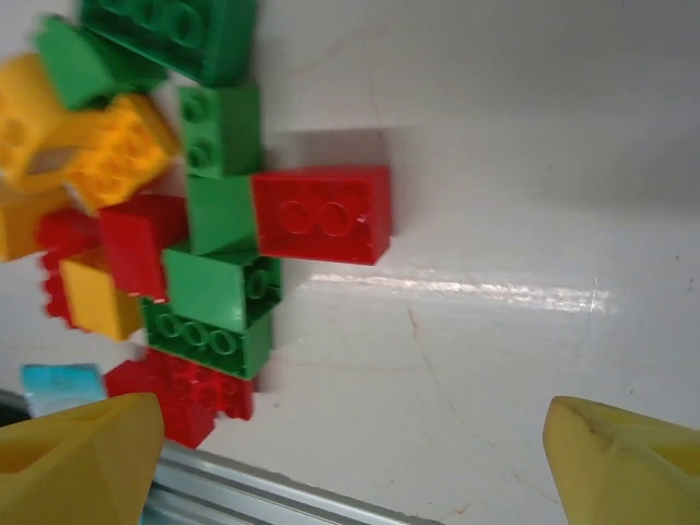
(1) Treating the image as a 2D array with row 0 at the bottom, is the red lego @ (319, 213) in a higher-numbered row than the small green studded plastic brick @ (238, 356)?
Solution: yes
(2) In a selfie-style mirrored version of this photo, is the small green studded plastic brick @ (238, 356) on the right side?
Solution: yes
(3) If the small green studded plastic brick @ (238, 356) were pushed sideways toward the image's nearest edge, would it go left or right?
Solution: left
